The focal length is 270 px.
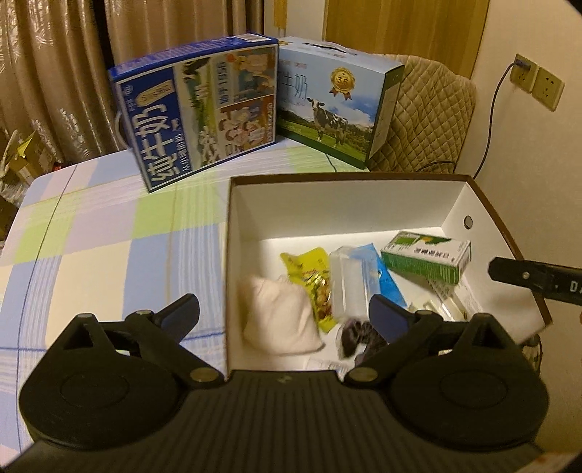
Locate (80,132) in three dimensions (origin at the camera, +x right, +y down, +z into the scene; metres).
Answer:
(-1.242, -0.597, 1.225)

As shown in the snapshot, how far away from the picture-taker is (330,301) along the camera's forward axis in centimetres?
31.8

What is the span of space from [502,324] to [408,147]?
0.556m

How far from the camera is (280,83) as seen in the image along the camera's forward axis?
0.483 metres

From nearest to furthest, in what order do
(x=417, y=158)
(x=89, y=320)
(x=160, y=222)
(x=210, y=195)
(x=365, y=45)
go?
(x=89, y=320), (x=160, y=222), (x=210, y=195), (x=365, y=45), (x=417, y=158)

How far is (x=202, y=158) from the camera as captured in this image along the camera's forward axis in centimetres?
47.2

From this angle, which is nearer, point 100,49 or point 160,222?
point 160,222

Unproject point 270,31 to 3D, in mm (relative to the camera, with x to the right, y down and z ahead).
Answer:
(-69, -924, 1007)

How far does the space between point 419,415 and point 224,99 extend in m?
0.473

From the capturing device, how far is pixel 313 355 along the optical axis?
286 millimetres

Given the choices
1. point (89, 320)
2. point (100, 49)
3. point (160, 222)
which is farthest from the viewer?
point (100, 49)

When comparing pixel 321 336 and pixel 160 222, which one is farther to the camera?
pixel 160 222

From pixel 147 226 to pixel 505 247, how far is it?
1.731ft

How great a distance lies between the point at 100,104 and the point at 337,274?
4.795 ft

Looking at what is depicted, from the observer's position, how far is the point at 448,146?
0.697 metres

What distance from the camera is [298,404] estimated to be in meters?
0.050

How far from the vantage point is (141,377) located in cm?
5.3

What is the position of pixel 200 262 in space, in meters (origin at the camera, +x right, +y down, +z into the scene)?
(-0.118, 0.044, 0.365)

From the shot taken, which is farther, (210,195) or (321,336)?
(210,195)

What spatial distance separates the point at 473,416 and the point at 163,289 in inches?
14.29

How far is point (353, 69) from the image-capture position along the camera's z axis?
0.382m

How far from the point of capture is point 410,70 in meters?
0.526

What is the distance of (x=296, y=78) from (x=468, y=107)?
0.557m
